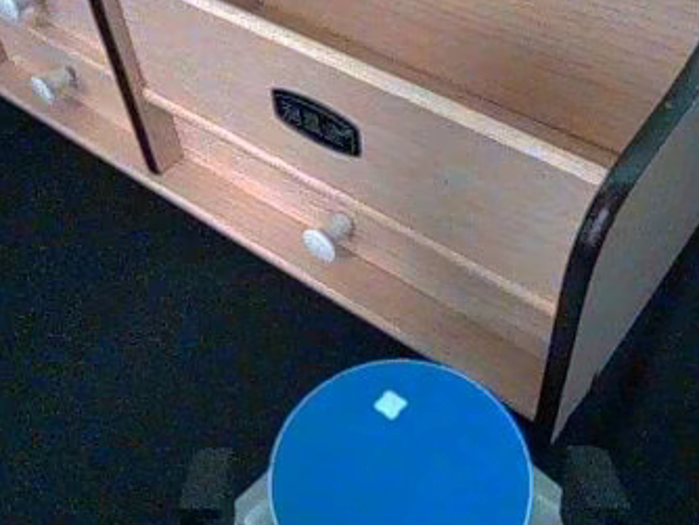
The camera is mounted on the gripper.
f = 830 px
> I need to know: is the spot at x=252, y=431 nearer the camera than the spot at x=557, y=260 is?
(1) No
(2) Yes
1
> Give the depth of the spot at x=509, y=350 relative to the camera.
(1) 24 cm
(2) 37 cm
1
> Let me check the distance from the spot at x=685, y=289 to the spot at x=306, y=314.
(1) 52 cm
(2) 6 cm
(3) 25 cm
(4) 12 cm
4
